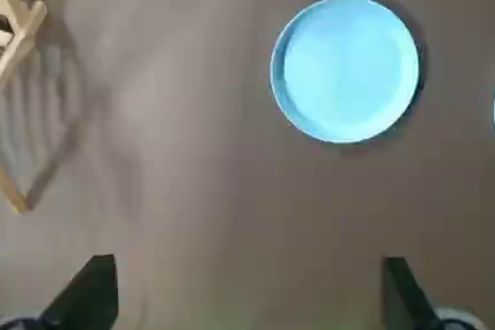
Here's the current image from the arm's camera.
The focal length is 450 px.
> Identify whether the blue plate at 346,56 is left or right of the gripper in the image. Reply in plain English.
With the gripper as reference, the blue plate at 346,56 sits to the right.
> Homework: in the wrist camera image, how far above or below the gripper axis is the blue plate at 346,56, in centimetres? Reply in plain English.
To line the gripper up with the blue plate at 346,56 in its own frame, it must move 6.7 cm up.
> How deep is the blue plate at 346,56 relative to the fingertips, in the gripper's pointing direction, in centimetres? Reply in plain English.
The axial distance from the jaws to the blue plate at 346,56 is 42.8 cm.
